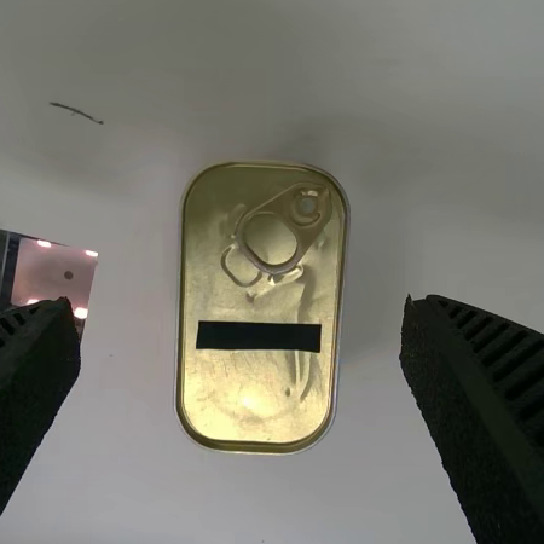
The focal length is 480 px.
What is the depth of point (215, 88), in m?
0.198
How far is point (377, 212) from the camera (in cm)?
20.7
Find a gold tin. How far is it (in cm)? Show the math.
Pixel: (262, 388)
Opposite edges: (256, 452), (266, 163)
Size in pixels = √((266 - 256)² + (452 - 163)²) = 289 px
Real size ≈ 9.9 cm
Distance = focal length · real size / size in pixels = 480 · 9.9 / 289 = 16.4 cm
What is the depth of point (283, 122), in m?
0.201
